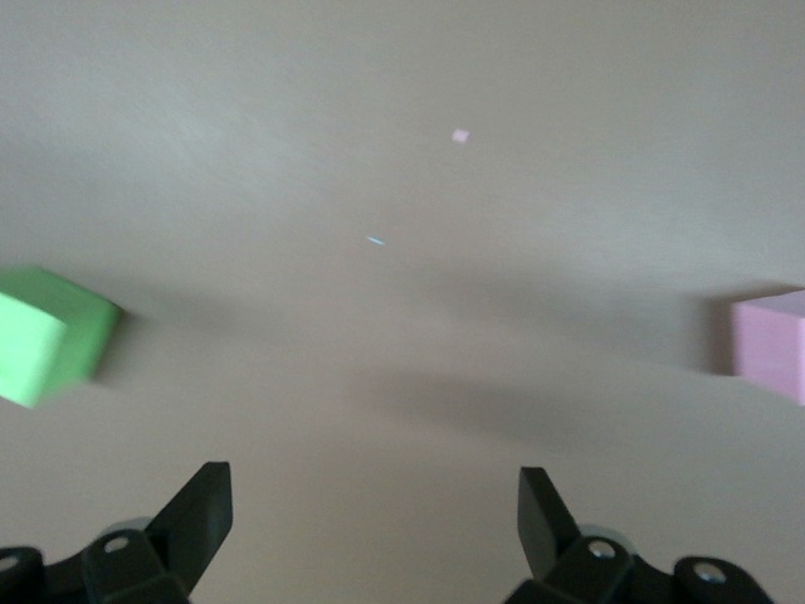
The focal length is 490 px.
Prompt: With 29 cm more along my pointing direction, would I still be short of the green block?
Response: no

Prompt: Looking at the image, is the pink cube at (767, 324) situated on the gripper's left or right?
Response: right

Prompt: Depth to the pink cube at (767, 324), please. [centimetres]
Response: ~33.7 cm

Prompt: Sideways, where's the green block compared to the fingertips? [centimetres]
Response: 19.6 cm left

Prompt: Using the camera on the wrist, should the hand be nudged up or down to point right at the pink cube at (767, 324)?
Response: up

